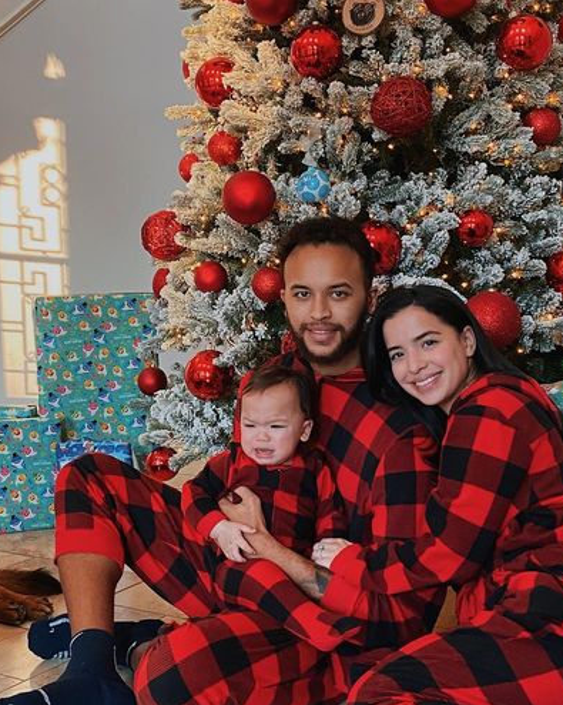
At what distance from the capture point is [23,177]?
14.1 feet

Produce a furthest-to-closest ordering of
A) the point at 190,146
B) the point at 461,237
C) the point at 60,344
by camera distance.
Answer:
the point at 60,344 > the point at 190,146 > the point at 461,237

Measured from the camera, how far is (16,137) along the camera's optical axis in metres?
4.28

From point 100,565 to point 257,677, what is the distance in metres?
0.37

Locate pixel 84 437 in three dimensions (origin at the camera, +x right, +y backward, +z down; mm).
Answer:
(-670, -3454, 286)

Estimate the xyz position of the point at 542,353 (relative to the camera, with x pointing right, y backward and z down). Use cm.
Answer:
(68, -263, 0)

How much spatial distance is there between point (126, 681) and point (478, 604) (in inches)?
31.8

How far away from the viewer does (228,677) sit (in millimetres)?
1775

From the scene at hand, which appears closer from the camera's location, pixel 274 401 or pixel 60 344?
pixel 274 401

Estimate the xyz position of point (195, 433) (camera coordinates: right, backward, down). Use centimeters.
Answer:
(-24, -279, 22)

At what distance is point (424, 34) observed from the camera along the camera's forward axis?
8.05 feet

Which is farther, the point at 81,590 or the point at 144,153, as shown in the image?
the point at 144,153

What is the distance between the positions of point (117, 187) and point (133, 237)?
0.23m

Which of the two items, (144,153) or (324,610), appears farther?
(144,153)

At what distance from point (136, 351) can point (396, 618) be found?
1842mm

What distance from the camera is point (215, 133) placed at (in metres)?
2.65

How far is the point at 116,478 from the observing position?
203cm

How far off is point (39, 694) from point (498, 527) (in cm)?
83

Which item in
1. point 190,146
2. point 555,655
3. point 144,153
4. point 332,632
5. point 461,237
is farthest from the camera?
point 144,153

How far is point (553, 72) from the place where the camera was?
261cm

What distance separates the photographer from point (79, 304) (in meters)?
3.43

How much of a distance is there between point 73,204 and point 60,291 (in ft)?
1.26

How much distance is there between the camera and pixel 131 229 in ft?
14.3
